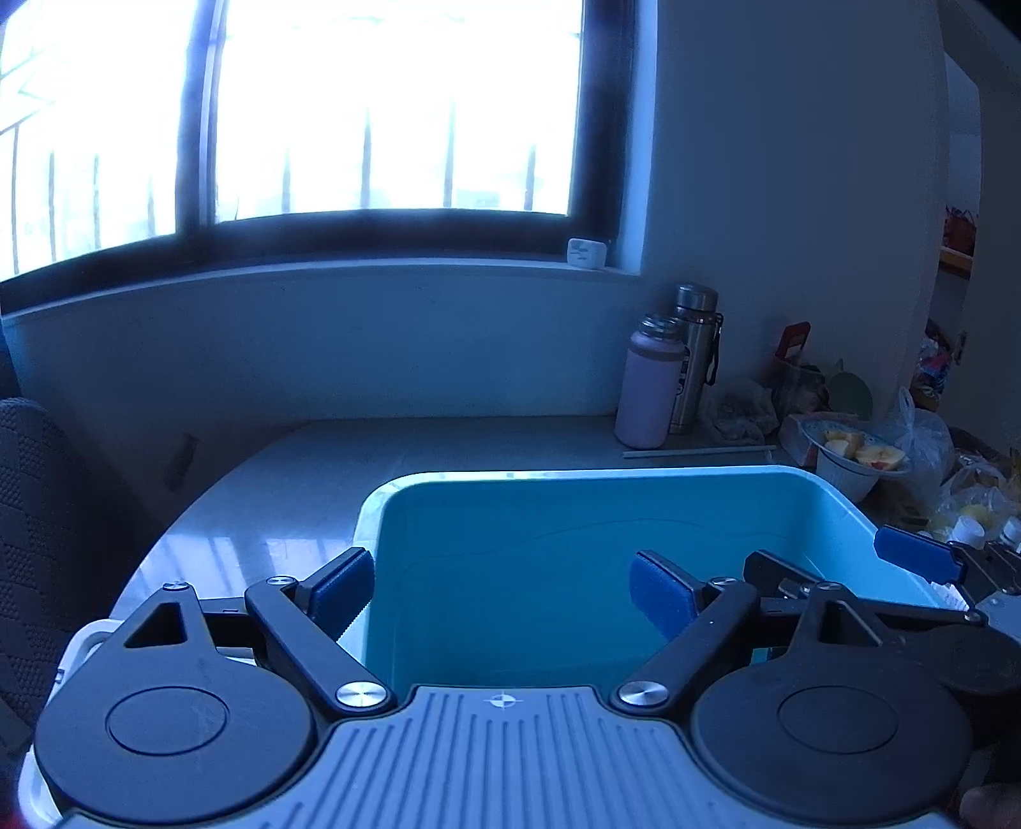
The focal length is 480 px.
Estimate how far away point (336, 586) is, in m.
0.11
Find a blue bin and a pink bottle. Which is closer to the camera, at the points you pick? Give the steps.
Blue bin: at (501, 574), depth ≈ 27.9 cm
Pink bottle: at (657, 352), depth ≈ 59.5 cm
Compare the depths: 27.9 < 59.5
Answer: blue bin
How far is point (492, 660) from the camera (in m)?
0.31
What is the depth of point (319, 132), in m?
0.62
